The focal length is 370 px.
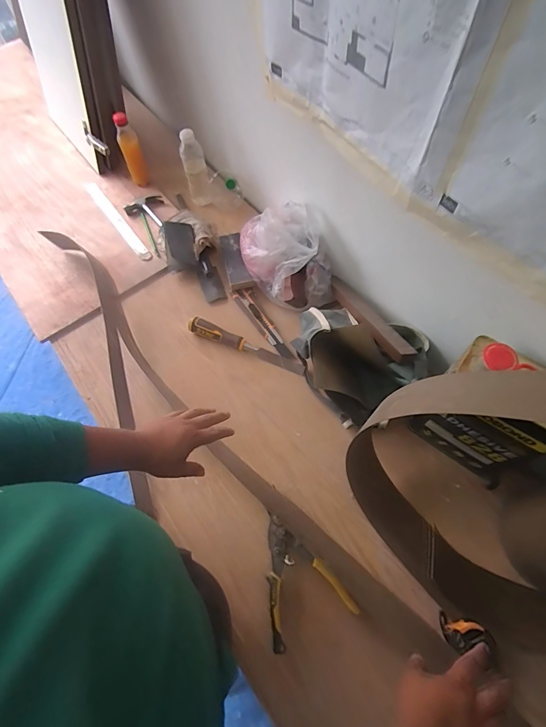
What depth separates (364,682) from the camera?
53.9 cm

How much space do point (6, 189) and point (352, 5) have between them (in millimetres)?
1093

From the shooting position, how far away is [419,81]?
1.326 ft

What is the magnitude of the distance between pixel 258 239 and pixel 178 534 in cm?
61.0

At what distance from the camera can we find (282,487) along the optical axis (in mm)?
692

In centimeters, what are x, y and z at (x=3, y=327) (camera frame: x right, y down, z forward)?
(-117.7, -15.5, 162.9)

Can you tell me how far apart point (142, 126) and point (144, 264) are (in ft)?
1.92

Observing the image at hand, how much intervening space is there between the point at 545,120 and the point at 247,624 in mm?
776

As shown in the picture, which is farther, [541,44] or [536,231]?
[536,231]

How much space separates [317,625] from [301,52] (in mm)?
878

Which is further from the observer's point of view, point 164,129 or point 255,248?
point 164,129

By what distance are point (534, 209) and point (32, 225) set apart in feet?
3.76

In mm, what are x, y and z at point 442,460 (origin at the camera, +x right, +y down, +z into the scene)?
(318, 182, 701)

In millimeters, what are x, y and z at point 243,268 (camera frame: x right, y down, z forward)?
(-71, -226, 888)

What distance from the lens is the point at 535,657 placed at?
0.56 metres

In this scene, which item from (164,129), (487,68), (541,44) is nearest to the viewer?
(541,44)

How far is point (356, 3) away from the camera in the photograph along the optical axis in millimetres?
424

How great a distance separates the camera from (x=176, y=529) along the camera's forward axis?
68.8cm

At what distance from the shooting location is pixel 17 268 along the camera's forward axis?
3.135 feet

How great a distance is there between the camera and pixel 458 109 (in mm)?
385

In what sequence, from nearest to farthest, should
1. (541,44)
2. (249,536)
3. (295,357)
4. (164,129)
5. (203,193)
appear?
(541,44)
(249,536)
(295,357)
(203,193)
(164,129)

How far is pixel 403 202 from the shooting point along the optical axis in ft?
1.72

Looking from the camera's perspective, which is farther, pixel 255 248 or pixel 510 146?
pixel 255 248
